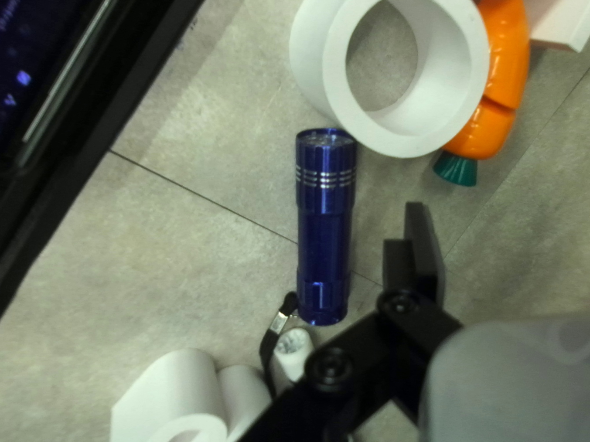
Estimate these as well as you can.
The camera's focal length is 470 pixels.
**Question:** To slip past the orange carrot without contact, should the gripper travel along the right or left part of the frame?
**Answer:** left

**Question:** To narrow the gap between the blue flashlight and the orange carrot by nudging only the orange carrot, which side of the orange carrot do you touch, right or left, in the camera's view?
**Answer:** right

**Question:** Reading the photo as a north-up map, which of the orange carrot or the blue flashlight would you reach first when walking in from its northern edge?
**Answer:** the orange carrot

**Question:** If you pan a magnifier upward starting at the photo's bottom edge, which of the orange carrot or the blue flashlight does it pass over first?
**Answer:** the blue flashlight

